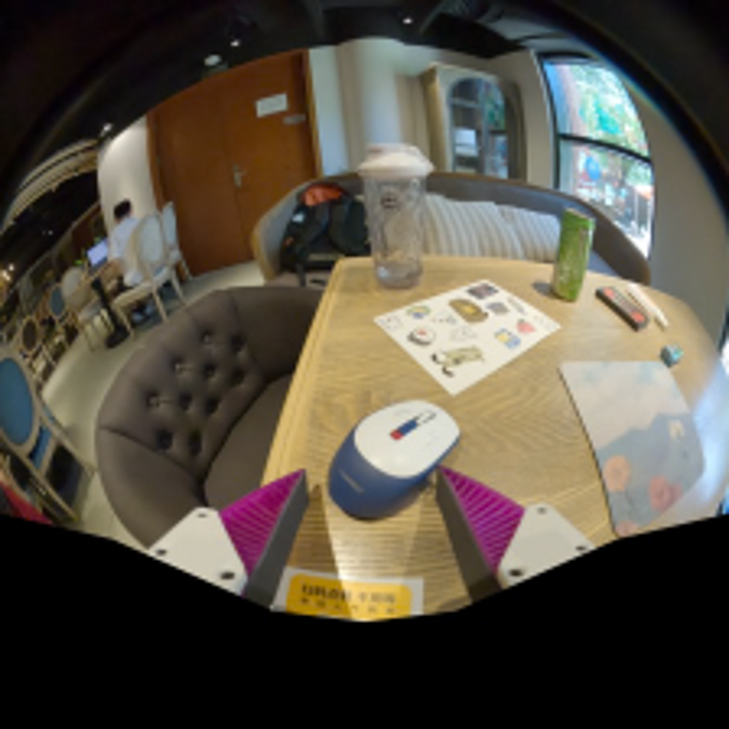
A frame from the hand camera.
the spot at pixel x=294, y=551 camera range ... 16.5 cm
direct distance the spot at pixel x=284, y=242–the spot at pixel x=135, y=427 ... 97.4 cm
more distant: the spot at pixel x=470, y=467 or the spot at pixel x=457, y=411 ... the spot at pixel x=457, y=411
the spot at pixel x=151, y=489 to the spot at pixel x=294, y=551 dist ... 30.7 cm
